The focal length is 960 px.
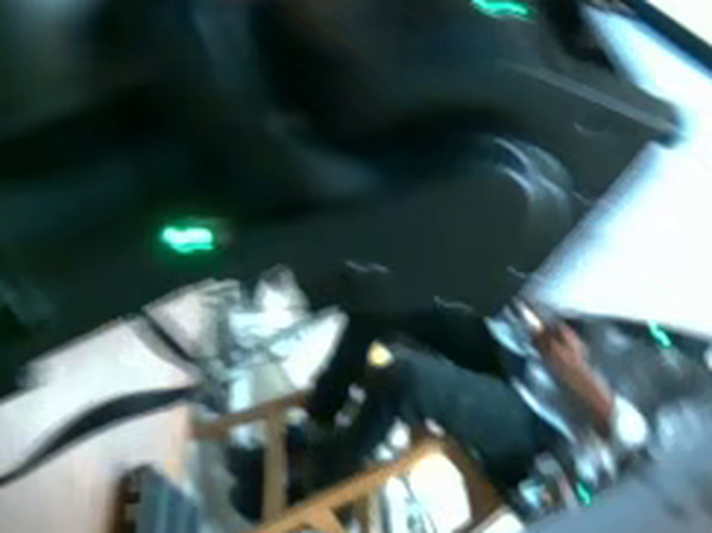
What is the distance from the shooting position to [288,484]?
2185mm

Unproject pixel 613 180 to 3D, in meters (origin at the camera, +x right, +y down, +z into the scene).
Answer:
(0.051, -0.017, 0.199)

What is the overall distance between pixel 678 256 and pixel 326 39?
0.098 m

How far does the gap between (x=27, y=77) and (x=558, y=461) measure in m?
1.880

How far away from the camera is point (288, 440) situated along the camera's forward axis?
2.291 meters

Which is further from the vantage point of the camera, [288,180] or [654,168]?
[654,168]

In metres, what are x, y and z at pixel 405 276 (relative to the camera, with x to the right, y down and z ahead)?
(0.009, 0.002, 0.189)

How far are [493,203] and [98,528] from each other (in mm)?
472

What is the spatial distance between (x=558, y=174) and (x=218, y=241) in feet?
0.223

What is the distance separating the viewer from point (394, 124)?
0.577 ft

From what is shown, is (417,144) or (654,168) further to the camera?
(654,168)

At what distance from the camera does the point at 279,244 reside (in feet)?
0.591

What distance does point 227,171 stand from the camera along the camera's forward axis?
0.180m

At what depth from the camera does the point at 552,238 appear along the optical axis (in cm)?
19.9

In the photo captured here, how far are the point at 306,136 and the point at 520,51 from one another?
1.61 inches

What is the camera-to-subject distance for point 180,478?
27.25 inches

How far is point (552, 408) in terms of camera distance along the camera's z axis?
193.9 cm

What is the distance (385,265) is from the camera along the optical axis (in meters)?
0.186

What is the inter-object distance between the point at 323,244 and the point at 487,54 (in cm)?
4.5

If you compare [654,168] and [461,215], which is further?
[654,168]

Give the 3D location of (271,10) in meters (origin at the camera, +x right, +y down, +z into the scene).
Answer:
(-0.018, -0.053, 0.201)
